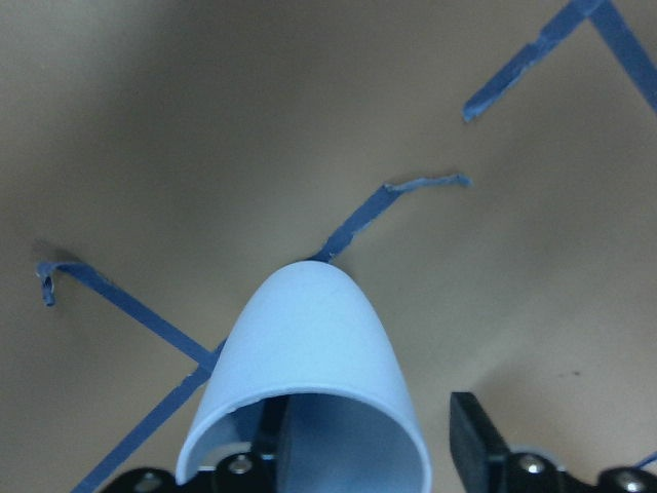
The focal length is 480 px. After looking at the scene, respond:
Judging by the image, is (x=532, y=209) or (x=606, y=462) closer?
(x=532, y=209)

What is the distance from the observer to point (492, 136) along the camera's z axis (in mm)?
210

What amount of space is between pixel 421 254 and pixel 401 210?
25 mm

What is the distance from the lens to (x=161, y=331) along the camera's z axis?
0.245 metres

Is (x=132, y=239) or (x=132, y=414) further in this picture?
(x=132, y=414)

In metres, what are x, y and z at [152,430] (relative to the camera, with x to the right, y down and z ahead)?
(-0.102, 0.104, 0.271)

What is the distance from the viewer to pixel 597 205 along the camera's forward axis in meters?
0.224

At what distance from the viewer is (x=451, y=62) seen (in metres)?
0.197

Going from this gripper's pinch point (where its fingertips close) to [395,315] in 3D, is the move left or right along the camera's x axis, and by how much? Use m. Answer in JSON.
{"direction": "right", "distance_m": 0.021}

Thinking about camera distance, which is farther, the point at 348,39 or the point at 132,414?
the point at 132,414

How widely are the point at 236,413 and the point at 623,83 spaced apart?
0.692 ft

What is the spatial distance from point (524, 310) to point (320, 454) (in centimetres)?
12.7

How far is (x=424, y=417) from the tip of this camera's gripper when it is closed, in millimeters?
126

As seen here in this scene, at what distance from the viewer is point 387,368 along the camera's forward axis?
0.524 feet

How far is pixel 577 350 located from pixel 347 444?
0.142m

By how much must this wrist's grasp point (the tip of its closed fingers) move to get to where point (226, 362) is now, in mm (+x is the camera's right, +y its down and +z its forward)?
(-48, -19, 1)

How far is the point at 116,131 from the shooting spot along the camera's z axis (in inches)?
8.06

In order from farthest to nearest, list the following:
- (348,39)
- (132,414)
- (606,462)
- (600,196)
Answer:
1. (606,462)
2. (132,414)
3. (600,196)
4. (348,39)

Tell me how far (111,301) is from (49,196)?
0.058m

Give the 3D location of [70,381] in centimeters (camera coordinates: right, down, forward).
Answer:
(-14.1, 7.2, 25.6)

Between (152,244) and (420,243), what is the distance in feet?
0.420

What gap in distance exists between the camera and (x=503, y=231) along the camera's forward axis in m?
0.228

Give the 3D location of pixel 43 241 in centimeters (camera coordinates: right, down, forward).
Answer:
(-13.6, -0.3, 22.4)

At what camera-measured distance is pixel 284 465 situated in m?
0.144

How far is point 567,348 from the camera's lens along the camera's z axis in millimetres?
256

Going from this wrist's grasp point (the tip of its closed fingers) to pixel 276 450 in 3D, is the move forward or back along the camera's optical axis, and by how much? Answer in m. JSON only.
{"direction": "back", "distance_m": 0.038}

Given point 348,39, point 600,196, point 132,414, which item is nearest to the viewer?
point 348,39
